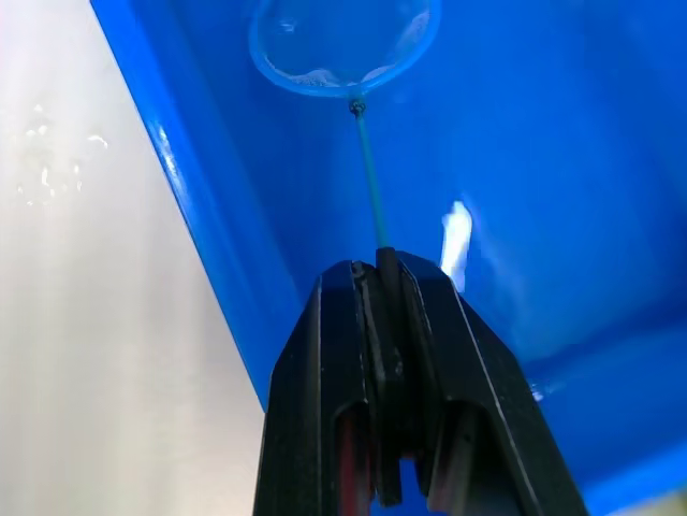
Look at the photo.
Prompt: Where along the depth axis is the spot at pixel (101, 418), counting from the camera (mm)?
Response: Estimated at 175mm.

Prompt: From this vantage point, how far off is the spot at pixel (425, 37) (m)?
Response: I'd say 0.141m.

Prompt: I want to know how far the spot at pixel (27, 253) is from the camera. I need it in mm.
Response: It's 187mm away.

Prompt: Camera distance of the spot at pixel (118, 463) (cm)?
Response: That's 17.3cm.

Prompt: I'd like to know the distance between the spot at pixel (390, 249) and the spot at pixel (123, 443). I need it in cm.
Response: It comes to 15.6cm.

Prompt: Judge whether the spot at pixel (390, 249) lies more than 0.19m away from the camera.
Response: no

